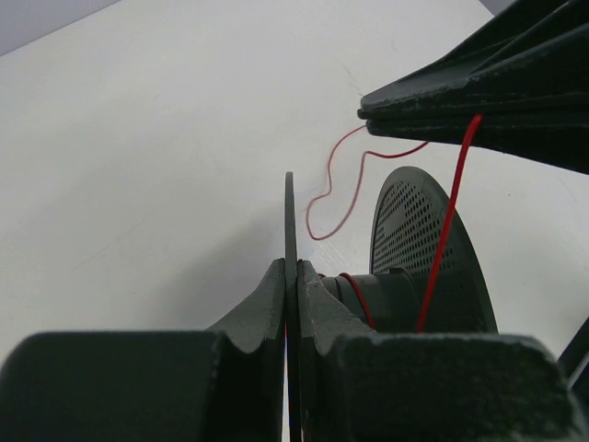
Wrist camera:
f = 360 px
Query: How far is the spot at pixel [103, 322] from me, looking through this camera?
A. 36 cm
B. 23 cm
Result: A.
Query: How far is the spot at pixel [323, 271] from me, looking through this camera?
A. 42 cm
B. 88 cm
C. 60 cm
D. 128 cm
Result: A.
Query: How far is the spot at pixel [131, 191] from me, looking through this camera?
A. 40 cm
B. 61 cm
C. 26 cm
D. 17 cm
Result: A.
